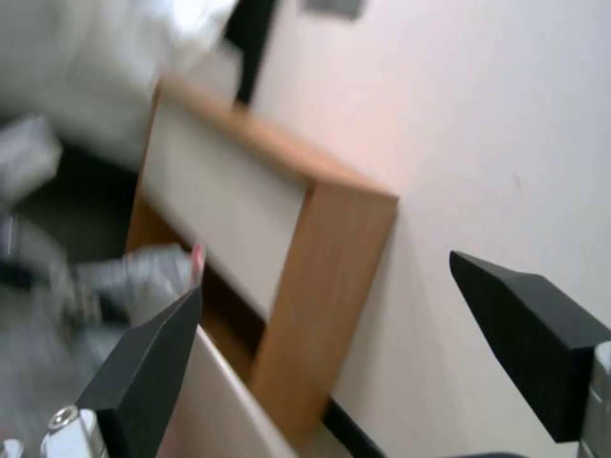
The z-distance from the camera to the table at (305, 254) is 405 millimeters.
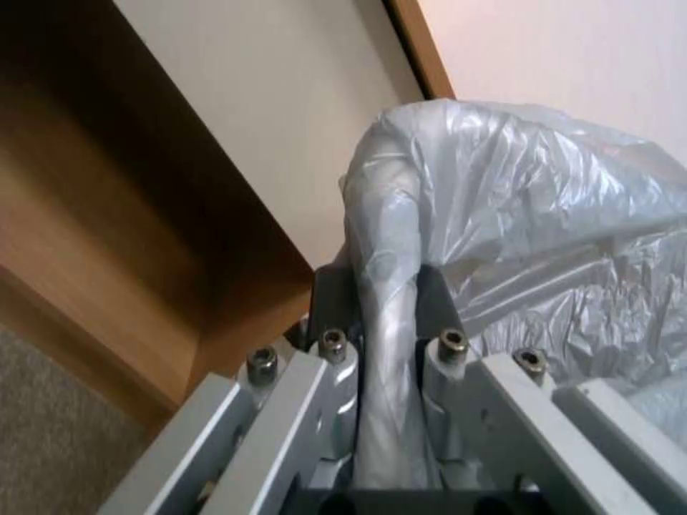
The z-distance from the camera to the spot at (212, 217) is 636 millimeters.
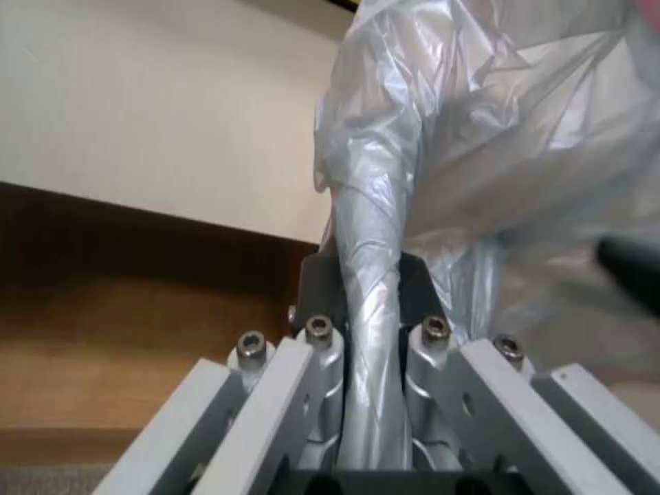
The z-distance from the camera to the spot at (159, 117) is 221 millimeters.
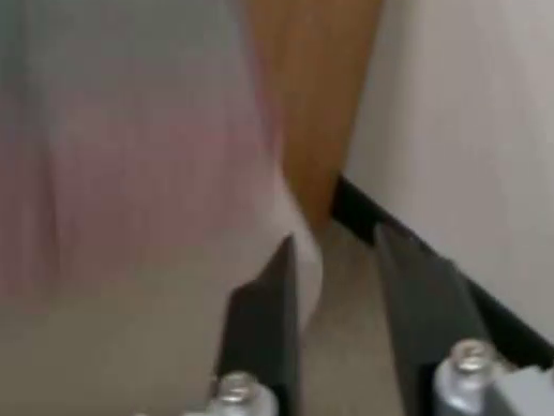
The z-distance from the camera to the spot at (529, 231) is 575 millimeters.
